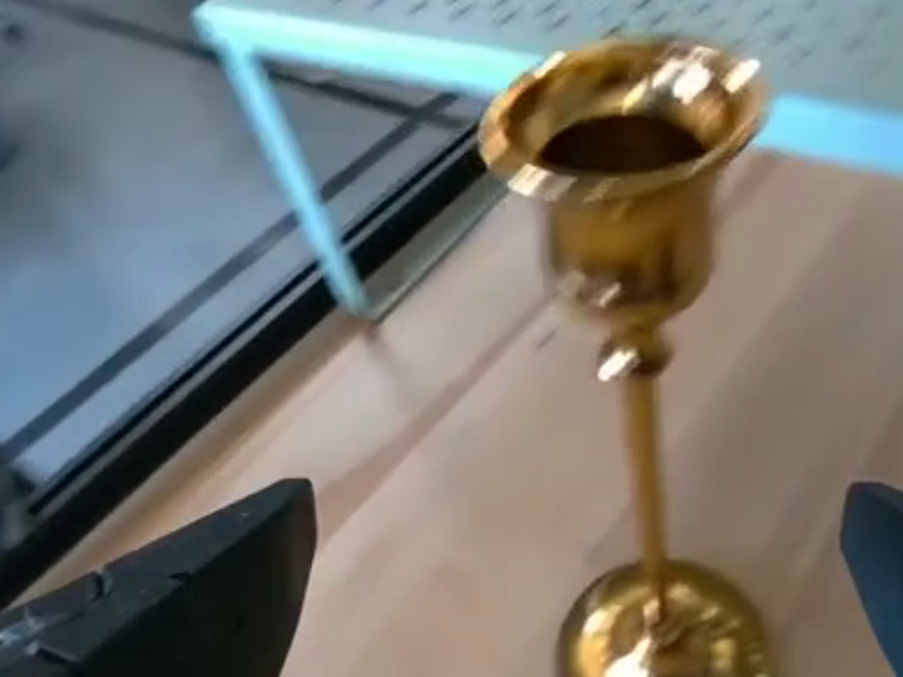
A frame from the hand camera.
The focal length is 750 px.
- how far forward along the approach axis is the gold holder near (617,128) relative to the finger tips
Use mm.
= 13
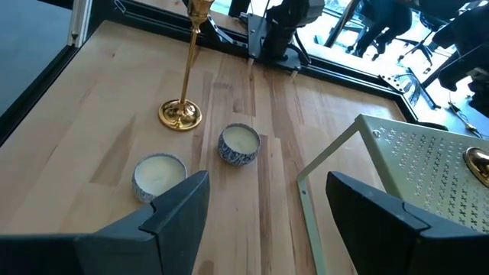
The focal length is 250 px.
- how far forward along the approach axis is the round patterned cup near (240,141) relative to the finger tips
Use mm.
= 241
